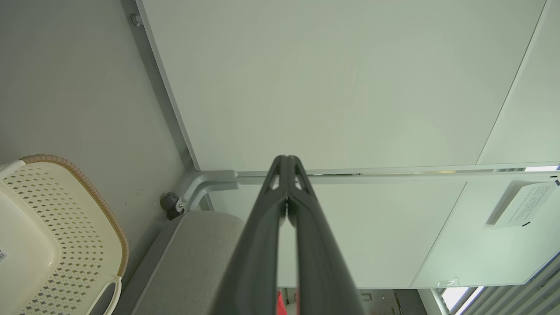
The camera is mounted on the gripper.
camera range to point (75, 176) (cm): 34.1
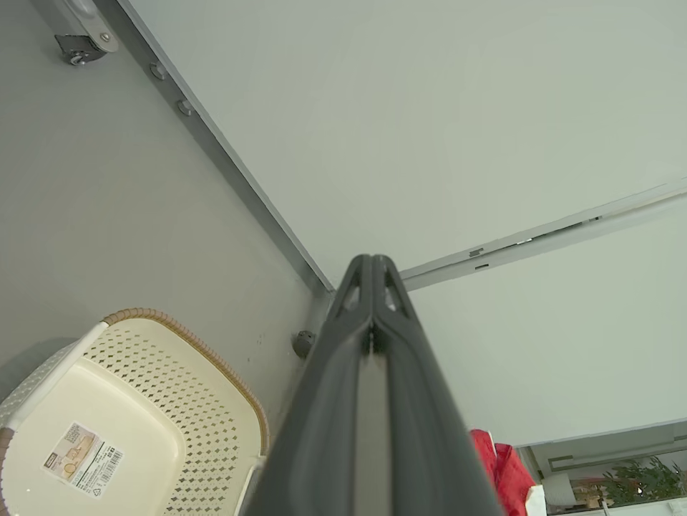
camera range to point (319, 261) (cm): 95.2
